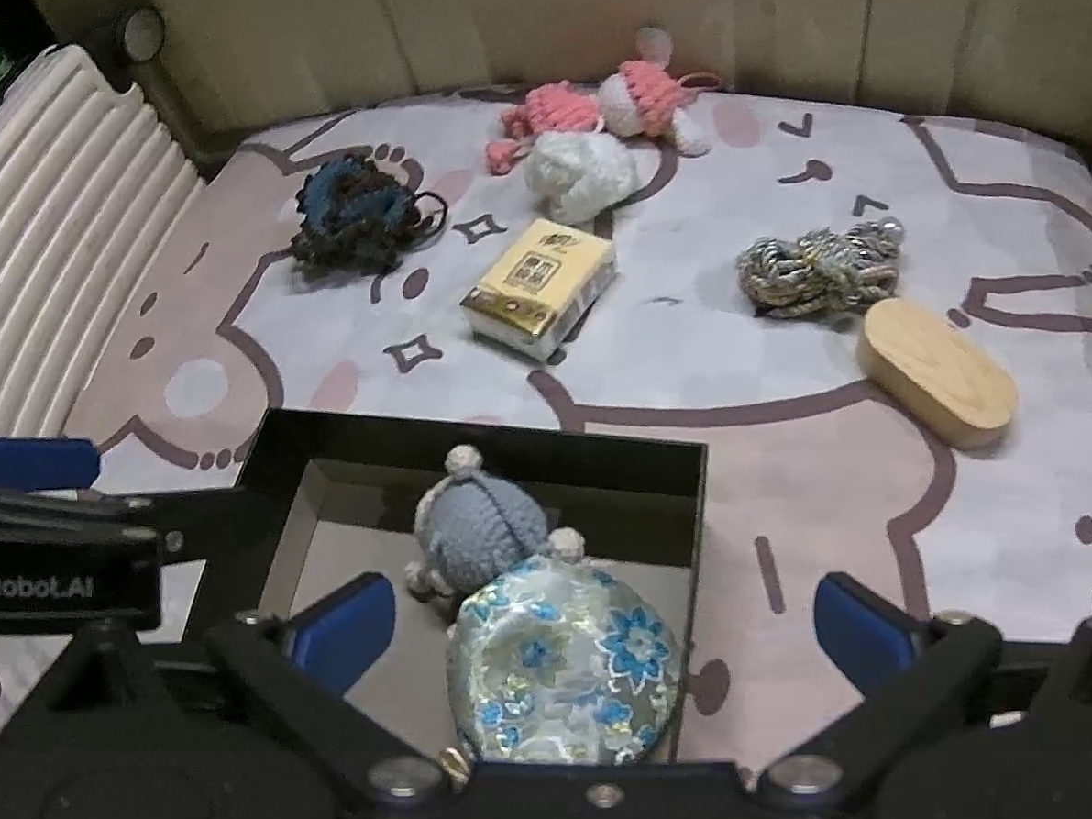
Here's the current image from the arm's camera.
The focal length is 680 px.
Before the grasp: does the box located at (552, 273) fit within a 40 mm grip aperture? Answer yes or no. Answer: no
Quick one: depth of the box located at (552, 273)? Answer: about 355 mm
